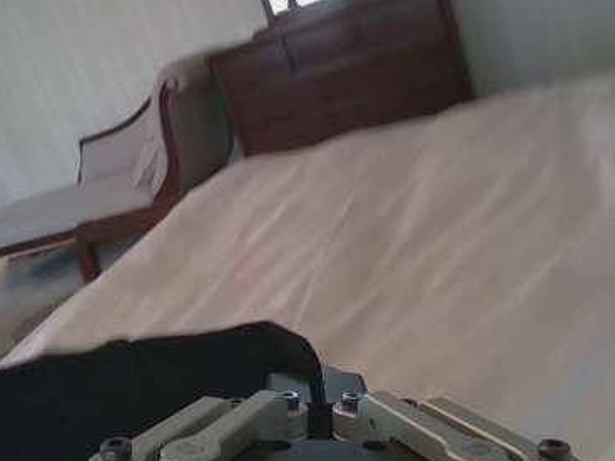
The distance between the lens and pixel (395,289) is 77 centimeters.
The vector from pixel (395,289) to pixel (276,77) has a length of 247 centimeters.
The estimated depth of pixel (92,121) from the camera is 395 centimeters.
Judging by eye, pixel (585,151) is 99 centimeters from the camera.
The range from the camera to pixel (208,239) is 124 centimeters.
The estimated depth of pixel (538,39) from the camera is 322 centimeters.
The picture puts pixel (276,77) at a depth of 310 centimeters.
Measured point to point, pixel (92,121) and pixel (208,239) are 301 centimeters apart.
